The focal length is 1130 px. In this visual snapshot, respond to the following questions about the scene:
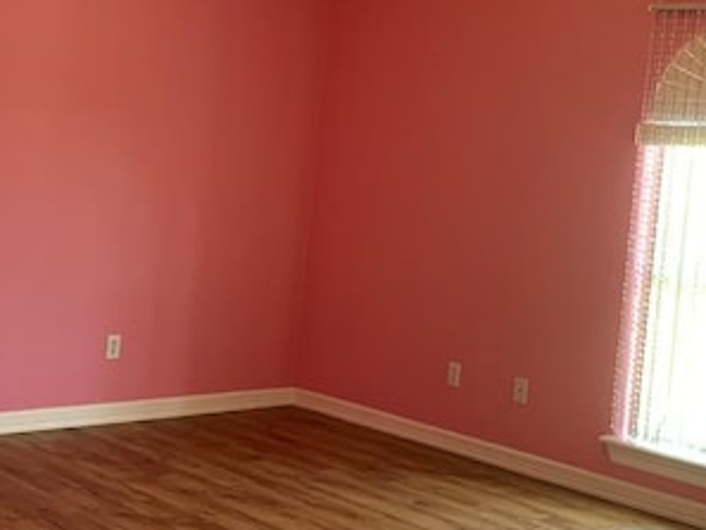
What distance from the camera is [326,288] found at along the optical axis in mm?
6198

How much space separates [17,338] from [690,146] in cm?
307

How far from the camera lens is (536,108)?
16.9ft

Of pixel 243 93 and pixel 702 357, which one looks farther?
pixel 243 93

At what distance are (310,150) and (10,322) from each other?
1.91m

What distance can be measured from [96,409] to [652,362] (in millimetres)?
2627

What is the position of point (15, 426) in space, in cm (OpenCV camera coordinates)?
(-152, 73, 521)

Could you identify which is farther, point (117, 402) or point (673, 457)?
point (117, 402)

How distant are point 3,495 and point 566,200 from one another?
104 inches

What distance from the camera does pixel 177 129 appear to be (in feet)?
18.5

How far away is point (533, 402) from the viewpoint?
5.17m

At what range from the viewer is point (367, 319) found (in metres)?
5.97

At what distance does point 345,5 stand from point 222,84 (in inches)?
33.6

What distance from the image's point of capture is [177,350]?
5794mm

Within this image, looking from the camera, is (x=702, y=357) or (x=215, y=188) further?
(x=215, y=188)

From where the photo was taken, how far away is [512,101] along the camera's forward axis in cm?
527

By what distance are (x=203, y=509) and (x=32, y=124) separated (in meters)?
1.94

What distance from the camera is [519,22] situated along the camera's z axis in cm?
523

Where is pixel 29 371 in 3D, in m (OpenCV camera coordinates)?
(-1.47, 0.48, 5.25)

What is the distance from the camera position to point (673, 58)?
182 inches

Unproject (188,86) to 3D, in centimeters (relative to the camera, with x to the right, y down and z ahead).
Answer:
(-81, -89, 564)
